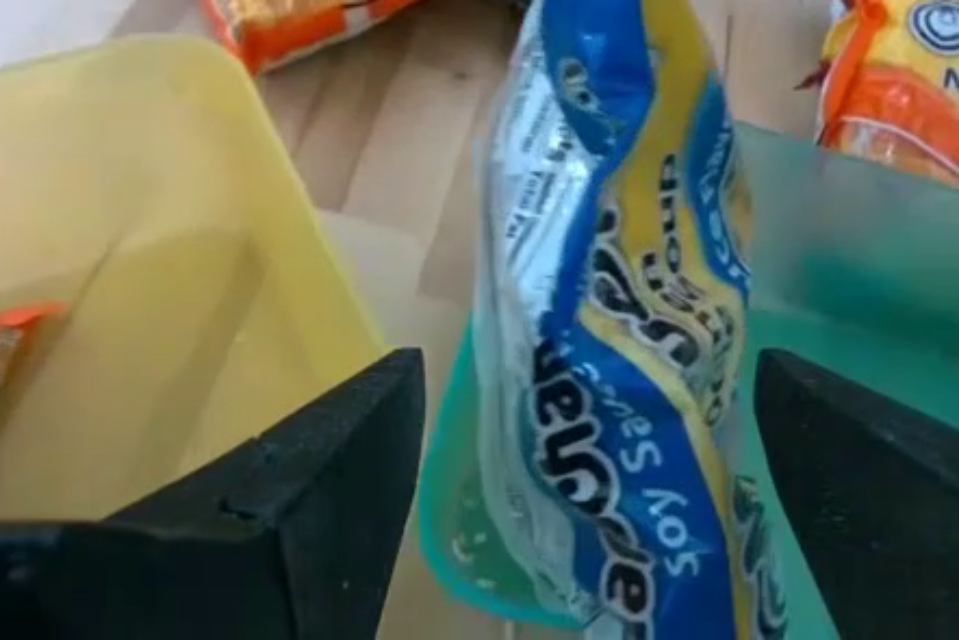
Which way should the wrist camera pan, left or right, to push the yellow tray seen at (x=77, y=181) out of the image soonest?
Answer: right
If the robot kept only the right half of the image, would the part of the yellow tray seen at (x=77, y=181) still be visible?
Answer: no
